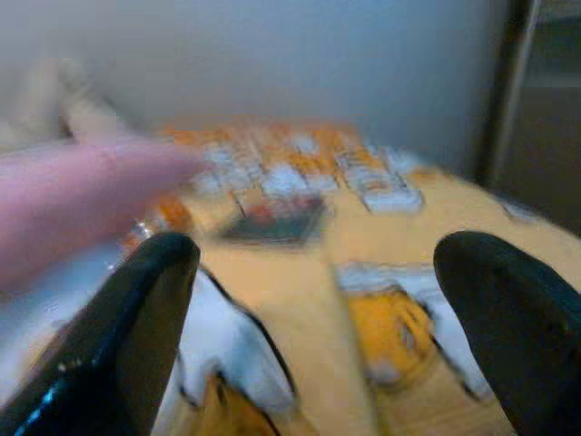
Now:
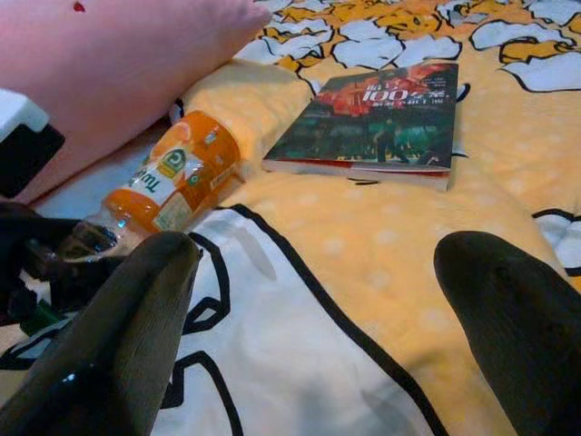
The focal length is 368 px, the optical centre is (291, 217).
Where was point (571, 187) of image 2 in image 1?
[374, 255]
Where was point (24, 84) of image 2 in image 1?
[66, 197]
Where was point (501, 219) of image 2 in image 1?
[319, 264]
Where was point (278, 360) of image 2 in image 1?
[199, 329]
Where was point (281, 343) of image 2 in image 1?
[202, 322]
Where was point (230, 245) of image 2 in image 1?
hidden
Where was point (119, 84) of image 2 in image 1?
[116, 199]
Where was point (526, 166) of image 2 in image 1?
[354, 246]
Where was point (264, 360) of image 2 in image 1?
[192, 330]
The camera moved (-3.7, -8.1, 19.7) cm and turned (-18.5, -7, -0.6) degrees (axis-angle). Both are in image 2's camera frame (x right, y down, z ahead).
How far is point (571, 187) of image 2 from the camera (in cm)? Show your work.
Same point in image 1: (374, 255)
Lens distortion: small
Without the rotation = (374, 255) rotated by (18.5, 7, 0.6) degrees = (426, 135)
Parallax in x = 426 - 571 = -145 px
Pixels from centre = 426 - 291 = 135 px
Depth = (focal length * move right - pixels from centre * move ahead) / parallax = (368 * (-3.7) - 135 * 19.7) / (-145) = (-1361.6 - 2659.5) / (-145) = -4021.1 / (-145) = 27.7 cm
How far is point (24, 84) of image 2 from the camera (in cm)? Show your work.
Same point in image 1: (66, 197)
Lens distortion: small
Without the rotation = (66, 197) rotated by (18.5, 7, 0.6) degrees = (111, 75)
Parallax in x = 111 - 24 = 87 px
Pixels from centre = 111 - 291 = -180 px
Depth = (focal length * move right - pixels from centre * move ahead) / parallax = (368 * (-3.7) - (-180) * 19.7) / 87 = (-1361.6 - (-3546)) / 87 = 2184.4 / 87 = 25.1 cm
